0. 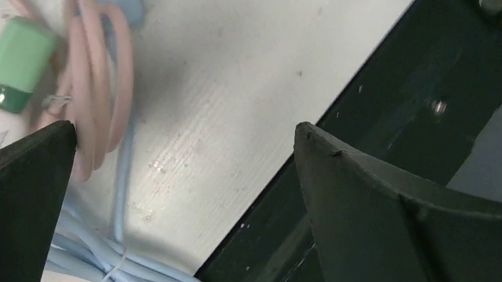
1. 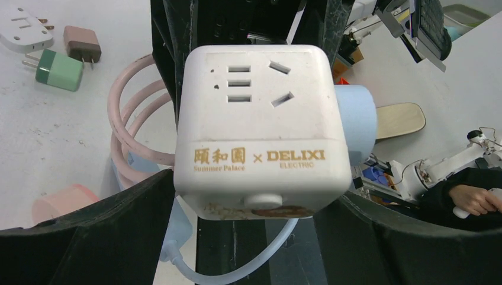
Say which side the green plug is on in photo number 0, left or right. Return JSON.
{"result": "left"}

